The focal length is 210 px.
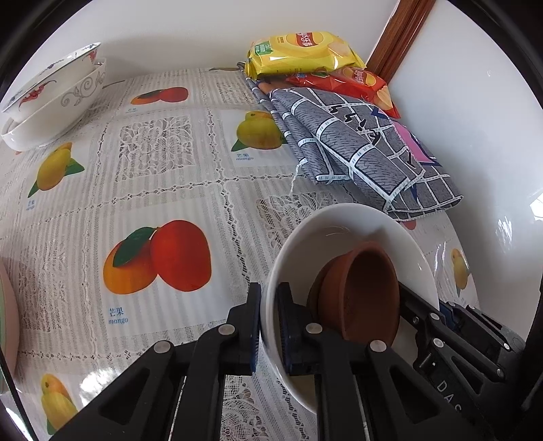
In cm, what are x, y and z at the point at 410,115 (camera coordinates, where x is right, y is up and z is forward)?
(35.3, 30.0, 36.4)

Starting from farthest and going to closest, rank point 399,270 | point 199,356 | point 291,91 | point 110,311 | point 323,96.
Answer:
point 323,96 > point 291,91 > point 399,270 > point 110,311 > point 199,356

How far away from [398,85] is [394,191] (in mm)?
485

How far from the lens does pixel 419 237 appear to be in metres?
0.210

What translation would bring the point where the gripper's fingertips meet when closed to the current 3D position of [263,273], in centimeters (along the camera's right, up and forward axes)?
(-0.3, 0.9, 1.6)

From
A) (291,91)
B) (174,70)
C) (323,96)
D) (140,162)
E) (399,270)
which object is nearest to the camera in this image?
(399,270)

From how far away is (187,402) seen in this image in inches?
1.63

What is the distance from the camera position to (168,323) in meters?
0.116

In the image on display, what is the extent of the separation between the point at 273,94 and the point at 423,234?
251mm

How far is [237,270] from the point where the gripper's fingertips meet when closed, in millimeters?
26

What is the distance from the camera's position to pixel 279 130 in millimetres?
220

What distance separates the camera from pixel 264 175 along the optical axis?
18.6 cm

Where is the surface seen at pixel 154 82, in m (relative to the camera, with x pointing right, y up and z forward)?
(-0.183, 0.248, 0.231)

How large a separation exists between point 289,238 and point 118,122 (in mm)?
248

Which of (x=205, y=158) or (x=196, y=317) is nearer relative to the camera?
(x=196, y=317)

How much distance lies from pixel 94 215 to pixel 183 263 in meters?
0.093

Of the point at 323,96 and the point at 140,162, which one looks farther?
the point at 323,96

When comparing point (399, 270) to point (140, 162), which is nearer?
point (399, 270)

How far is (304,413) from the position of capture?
0.106 metres

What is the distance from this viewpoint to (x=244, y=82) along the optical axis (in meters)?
0.274

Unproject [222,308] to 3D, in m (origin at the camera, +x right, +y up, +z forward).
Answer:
(-0.030, -0.047, 0.129)

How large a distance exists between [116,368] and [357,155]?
237 millimetres

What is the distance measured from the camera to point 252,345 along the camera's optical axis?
72 millimetres

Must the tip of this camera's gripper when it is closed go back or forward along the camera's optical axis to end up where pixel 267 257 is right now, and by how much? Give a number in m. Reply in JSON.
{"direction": "forward", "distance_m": 0.022}

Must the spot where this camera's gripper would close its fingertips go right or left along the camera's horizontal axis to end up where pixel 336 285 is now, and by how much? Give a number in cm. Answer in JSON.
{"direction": "right", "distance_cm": 3.3}

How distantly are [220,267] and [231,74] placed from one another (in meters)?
0.340

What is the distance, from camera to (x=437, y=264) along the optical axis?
20.2cm
